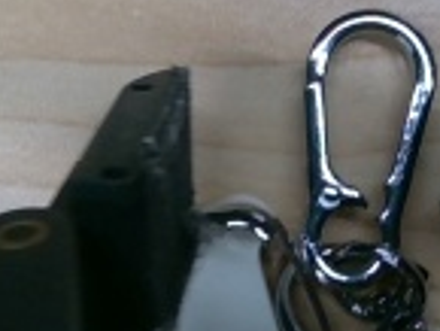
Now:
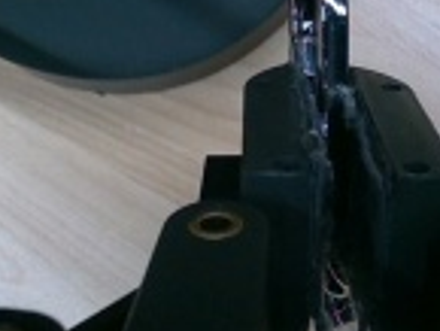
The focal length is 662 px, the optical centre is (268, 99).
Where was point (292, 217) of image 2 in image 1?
on the gripper
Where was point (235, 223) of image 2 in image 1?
on the gripper
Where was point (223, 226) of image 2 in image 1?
on the gripper
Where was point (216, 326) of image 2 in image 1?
on the gripper
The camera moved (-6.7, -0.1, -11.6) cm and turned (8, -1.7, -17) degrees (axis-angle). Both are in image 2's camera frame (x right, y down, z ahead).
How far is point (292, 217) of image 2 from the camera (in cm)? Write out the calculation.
Match in image 1: it moves with the camera, so can't triangulate
Estimated depth ≈ 7.9 cm
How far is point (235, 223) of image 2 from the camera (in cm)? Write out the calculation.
Match in image 1: it moves with the camera, so can't triangulate
Estimated depth ≈ 7.4 cm
